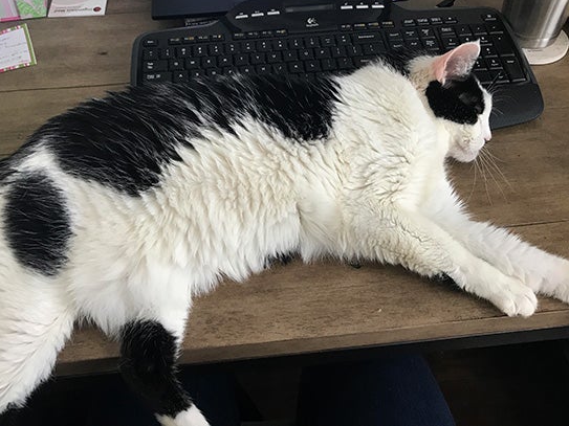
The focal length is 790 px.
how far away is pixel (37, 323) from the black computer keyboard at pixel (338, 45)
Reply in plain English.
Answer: Estimated: 46.3 cm.
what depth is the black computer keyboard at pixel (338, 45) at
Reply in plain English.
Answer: Roughly 93.3 cm.
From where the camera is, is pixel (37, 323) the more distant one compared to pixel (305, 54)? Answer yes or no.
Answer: No.
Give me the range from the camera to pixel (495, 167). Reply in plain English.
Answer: It's about 84.2 cm away.
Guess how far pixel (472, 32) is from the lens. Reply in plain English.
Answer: 93.5 cm from the camera.
